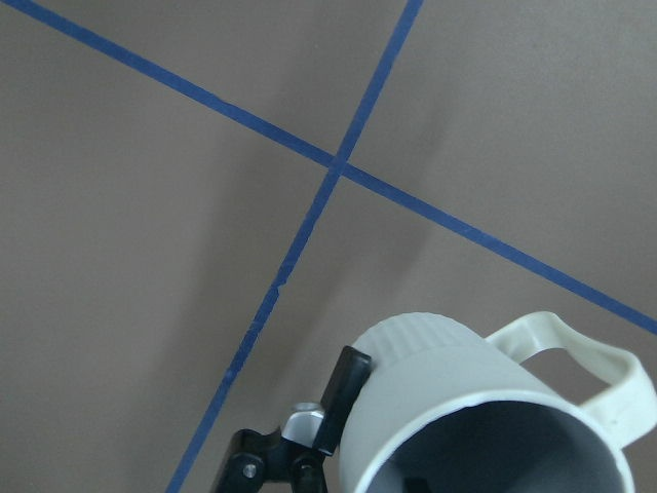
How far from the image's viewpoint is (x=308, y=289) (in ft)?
1.199

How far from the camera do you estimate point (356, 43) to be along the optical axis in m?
0.338

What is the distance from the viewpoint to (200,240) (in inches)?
14.19

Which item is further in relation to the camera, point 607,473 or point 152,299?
point 152,299

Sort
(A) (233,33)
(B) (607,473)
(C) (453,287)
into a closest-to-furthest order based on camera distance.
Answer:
(B) (607,473) < (A) (233,33) < (C) (453,287)

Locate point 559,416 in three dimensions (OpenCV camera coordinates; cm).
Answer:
(7.9, 5.7, 16.3)

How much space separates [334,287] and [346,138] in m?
0.112

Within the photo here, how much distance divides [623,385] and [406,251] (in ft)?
0.673

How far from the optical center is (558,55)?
0.338m

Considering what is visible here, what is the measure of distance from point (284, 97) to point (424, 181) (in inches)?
4.67

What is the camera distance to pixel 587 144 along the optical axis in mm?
347

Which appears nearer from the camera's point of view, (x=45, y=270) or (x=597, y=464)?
(x=597, y=464)

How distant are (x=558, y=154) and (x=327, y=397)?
0.887ft

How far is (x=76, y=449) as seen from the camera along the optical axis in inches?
15.24

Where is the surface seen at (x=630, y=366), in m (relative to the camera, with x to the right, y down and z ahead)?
(0.110, 0.042, 0.173)

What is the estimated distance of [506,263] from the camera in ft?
1.185

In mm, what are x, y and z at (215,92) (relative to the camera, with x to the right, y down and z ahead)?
(-82, -113, 344)

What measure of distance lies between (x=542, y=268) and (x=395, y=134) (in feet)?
0.494

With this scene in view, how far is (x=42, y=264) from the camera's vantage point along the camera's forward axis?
364 millimetres

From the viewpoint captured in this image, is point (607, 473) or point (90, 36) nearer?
point (607, 473)

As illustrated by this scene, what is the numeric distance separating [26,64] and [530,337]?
37.6 cm

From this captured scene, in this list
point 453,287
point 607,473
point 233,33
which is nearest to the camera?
point 607,473

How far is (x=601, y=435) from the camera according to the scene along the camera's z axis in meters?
0.150
